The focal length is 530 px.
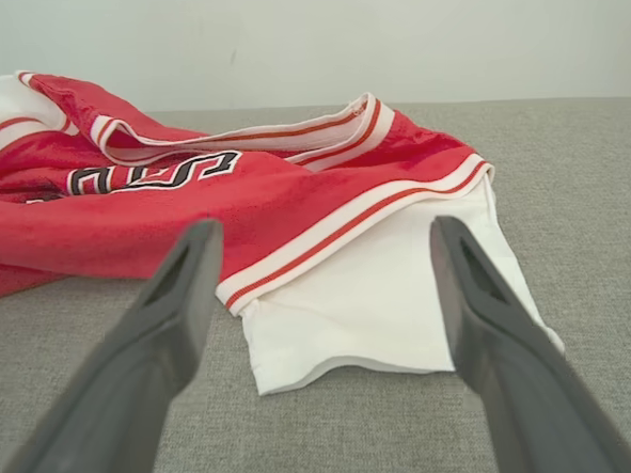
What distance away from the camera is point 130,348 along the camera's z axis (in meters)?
0.082

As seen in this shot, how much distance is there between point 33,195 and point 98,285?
3.30 inches

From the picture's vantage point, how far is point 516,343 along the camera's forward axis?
0.079m

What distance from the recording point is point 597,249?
273mm

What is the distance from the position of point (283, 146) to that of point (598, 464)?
260mm

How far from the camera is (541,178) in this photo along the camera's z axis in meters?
0.334

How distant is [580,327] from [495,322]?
0.179 meters

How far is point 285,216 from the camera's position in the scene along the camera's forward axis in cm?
25.6

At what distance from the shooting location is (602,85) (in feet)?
2.064

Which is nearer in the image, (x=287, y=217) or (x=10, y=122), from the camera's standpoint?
(x=287, y=217)

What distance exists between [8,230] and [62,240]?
0.080 feet

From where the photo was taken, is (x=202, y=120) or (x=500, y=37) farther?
(x=500, y=37)

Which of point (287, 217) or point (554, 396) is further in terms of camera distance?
point (287, 217)

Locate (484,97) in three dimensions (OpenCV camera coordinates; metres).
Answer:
(0.214, -0.177, 0.648)

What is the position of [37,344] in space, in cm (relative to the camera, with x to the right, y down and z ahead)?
(-12.8, 5.0, 24.8)

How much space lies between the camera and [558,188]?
324 millimetres

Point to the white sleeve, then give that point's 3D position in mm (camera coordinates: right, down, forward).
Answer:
(365, 298), at (23, 29, 244)

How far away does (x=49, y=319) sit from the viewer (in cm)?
25.9
